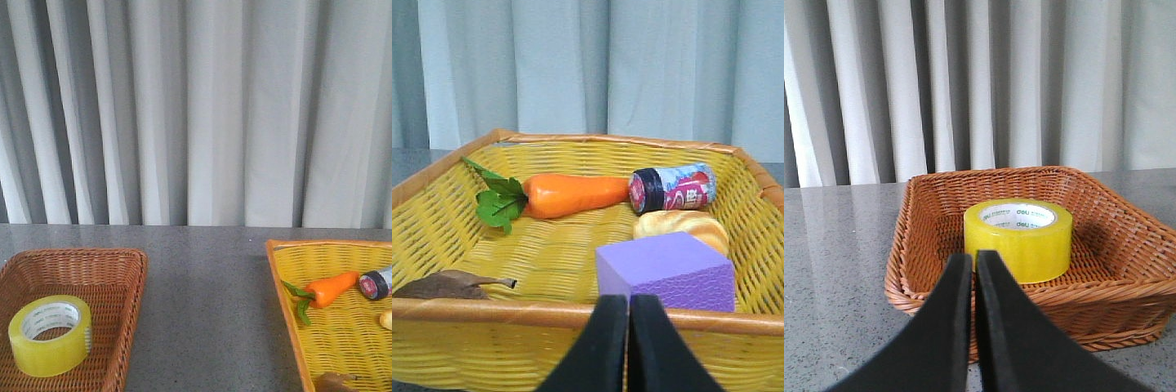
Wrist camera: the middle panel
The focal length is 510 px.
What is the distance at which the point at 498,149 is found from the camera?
557 millimetres

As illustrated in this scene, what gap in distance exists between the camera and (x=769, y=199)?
1.314 ft

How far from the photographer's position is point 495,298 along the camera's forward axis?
1.121 feet

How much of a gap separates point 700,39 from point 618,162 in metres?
0.24

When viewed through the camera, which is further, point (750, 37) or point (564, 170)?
point (750, 37)

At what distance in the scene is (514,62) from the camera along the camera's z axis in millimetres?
719

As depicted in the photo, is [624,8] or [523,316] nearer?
[523,316]

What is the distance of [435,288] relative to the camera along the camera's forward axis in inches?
11.78

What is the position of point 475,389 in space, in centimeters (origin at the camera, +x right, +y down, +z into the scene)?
(-5.5, 9.6, 25.9)

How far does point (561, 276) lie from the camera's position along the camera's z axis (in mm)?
388

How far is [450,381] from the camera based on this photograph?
0.831ft

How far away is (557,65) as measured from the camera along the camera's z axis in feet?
2.31

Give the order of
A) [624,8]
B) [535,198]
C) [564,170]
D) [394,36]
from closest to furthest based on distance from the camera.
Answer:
[535,198] → [564,170] → [624,8] → [394,36]

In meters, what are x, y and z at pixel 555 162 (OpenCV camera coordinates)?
(-0.036, -0.037, 0.572)

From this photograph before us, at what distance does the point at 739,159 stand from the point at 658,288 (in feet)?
1.03

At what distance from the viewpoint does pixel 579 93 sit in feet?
2.34

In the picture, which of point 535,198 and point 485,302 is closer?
point 485,302

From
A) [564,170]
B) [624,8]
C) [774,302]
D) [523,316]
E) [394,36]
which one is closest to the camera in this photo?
[523,316]

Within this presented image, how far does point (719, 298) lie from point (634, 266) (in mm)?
47

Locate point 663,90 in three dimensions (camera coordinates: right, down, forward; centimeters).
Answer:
(10.4, -14.5, 70.3)

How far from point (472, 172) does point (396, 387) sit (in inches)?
8.68

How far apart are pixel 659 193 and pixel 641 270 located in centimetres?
23.6

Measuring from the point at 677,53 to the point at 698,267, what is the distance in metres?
0.48
